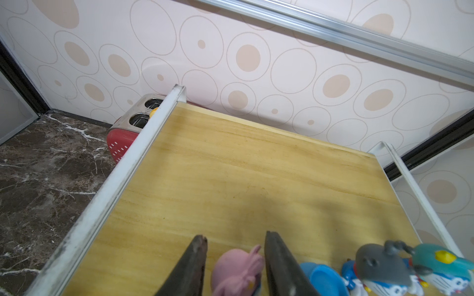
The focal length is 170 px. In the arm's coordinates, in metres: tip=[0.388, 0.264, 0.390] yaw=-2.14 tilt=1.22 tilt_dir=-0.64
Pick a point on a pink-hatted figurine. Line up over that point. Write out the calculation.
Pink-hatted figurine: at (237, 268)
Where the gripper would land: (236, 242)
Offset right in the image ≈ -0.001 m
Offset up in the image ≈ -0.013 m
Image right, in the arm's axes = (cos(yaw), sin(yaw)) = (cos(-2.14), sin(-2.14)) = (-0.539, -0.842)
Image up, in the arm's axes = (-sin(yaw), cos(yaw)) = (0.842, -0.539)
Move = offset right · image right + offset up · image up = -0.001 · (-0.539, -0.842) + (-0.013) · (0.842, -0.539) = (-0.010, 0.008) m
Target = tip + move = (0.388, 0.264) + (-0.010, 0.008) = (0.378, 0.272) m
Length of the move = √((-0.010)² + 0.008²) = 0.013 m
Already lined up (within 0.02 m)? 0.013 < 0.02, so yes
